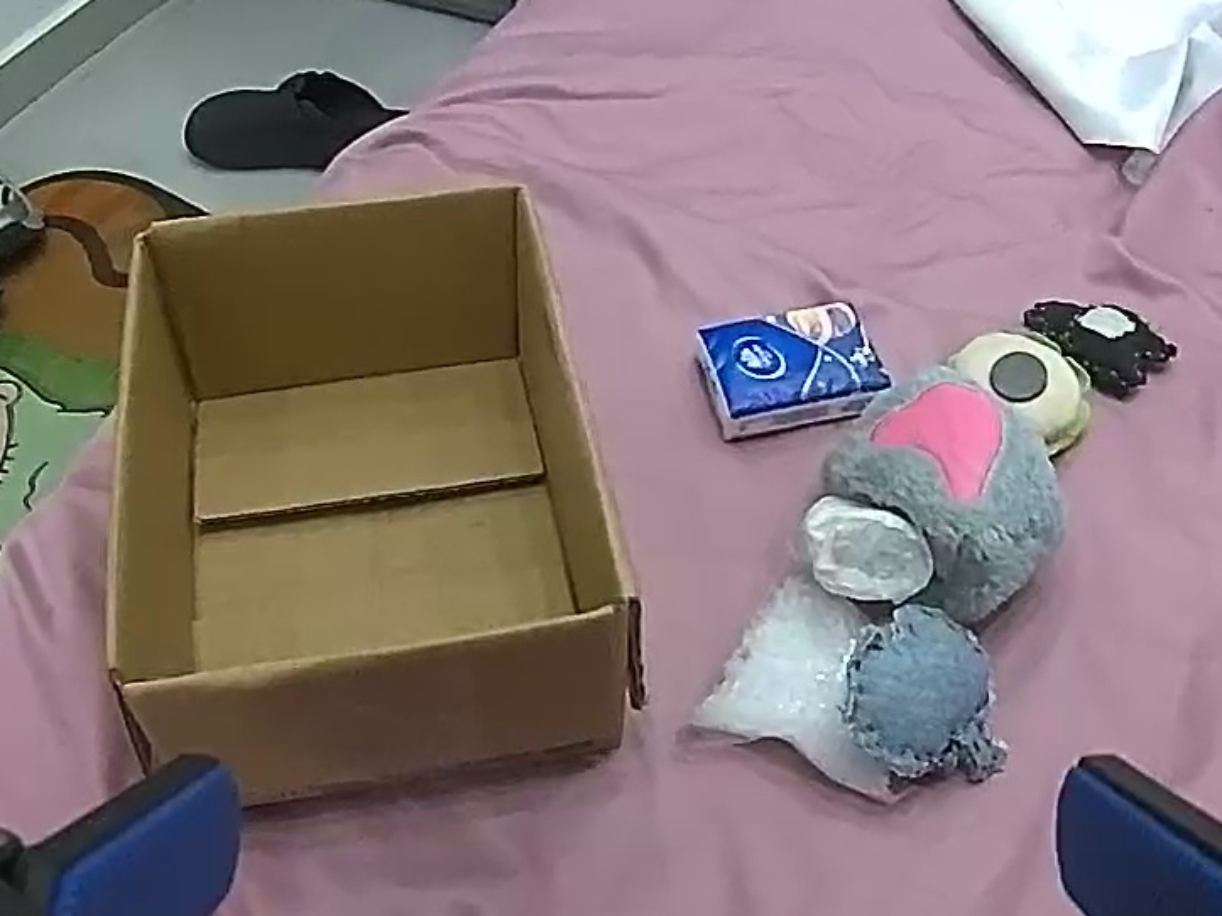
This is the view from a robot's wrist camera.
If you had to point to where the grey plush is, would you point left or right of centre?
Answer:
right
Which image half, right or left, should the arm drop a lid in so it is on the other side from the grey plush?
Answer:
left
